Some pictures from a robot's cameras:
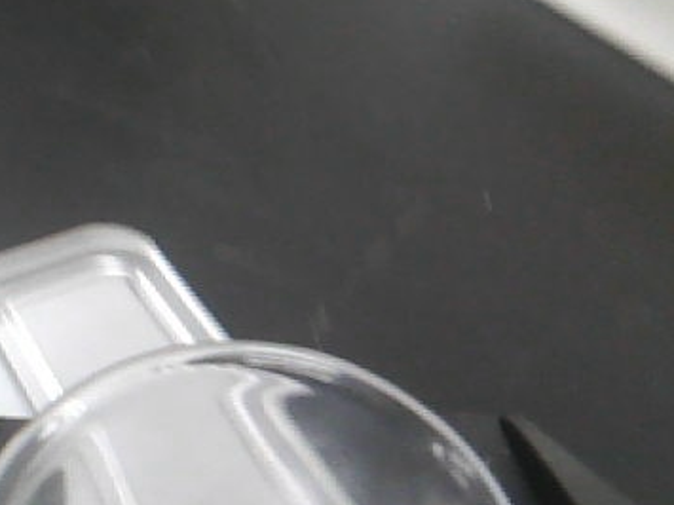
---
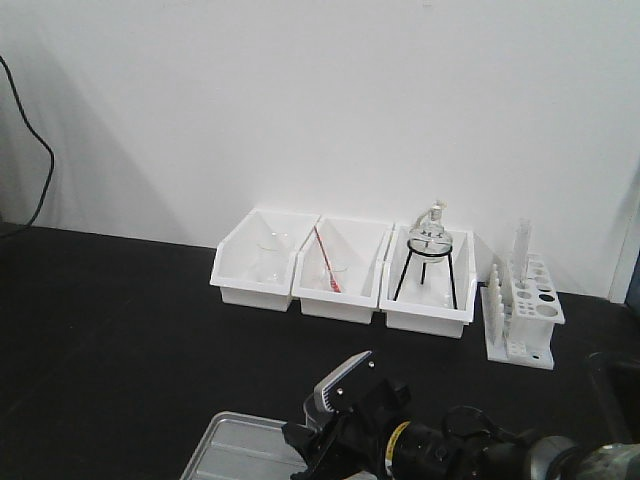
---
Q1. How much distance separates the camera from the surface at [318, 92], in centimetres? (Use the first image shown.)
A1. 40.8 cm.

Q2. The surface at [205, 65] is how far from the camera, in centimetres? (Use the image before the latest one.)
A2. 40.8 cm.

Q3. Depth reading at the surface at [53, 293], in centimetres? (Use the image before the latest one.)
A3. 28.6 cm.

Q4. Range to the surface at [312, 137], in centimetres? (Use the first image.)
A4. 38.0 cm.

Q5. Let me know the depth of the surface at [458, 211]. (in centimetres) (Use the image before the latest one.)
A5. 35.8 cm.

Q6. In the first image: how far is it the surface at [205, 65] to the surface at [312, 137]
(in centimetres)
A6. 6.6 cm.

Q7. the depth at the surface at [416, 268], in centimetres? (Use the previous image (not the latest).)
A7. 32.9 cm.

